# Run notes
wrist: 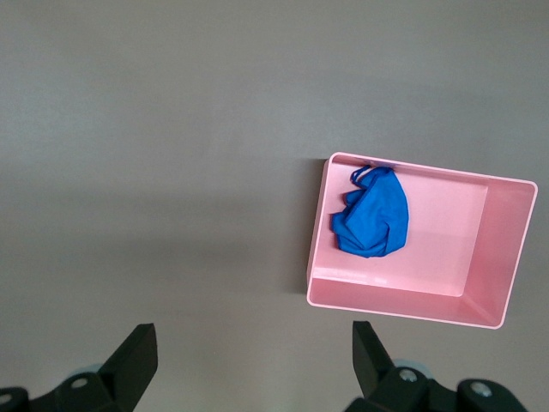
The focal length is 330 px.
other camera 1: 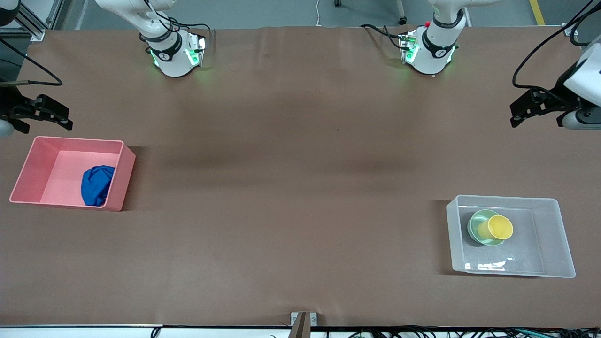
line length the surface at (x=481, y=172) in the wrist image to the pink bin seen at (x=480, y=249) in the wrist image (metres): 0.141
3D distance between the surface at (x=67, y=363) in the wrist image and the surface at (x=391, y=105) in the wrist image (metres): 0.787
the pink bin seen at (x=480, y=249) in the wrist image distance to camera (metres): 0.602
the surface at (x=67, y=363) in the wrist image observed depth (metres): 0.647
